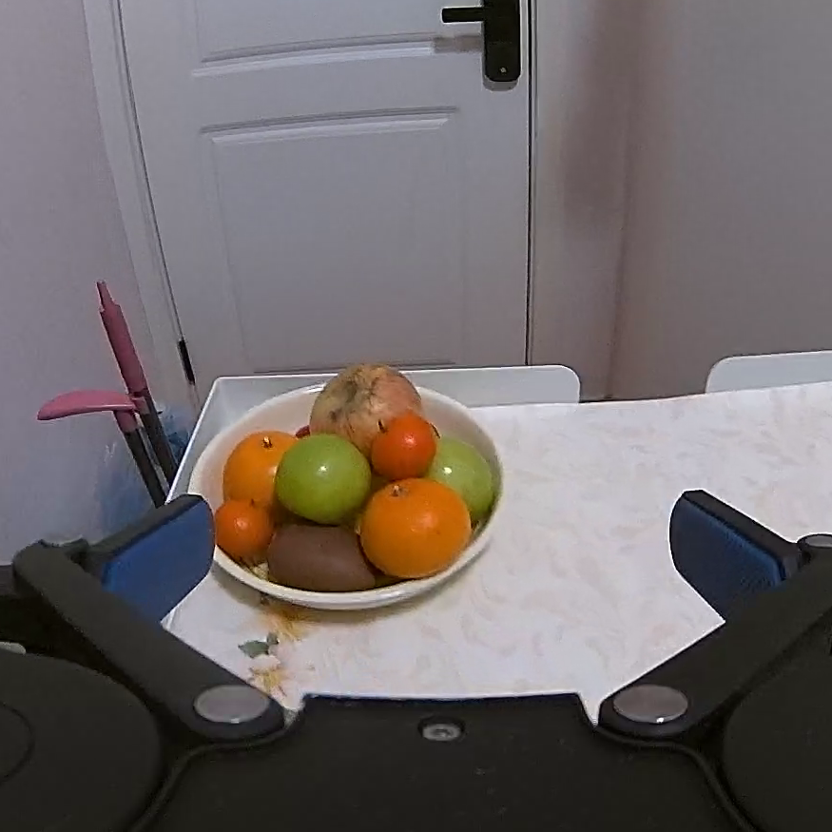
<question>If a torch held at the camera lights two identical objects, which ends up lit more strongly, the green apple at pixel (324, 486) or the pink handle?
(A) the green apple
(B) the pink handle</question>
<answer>A</answer>
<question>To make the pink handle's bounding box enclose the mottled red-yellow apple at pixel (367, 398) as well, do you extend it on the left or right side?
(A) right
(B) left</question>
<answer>A</answer>
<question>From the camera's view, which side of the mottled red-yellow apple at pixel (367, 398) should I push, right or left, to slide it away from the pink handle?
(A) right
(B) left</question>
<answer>B</answer>
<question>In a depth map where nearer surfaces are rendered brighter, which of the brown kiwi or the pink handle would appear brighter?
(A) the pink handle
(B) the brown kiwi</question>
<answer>B</answer>
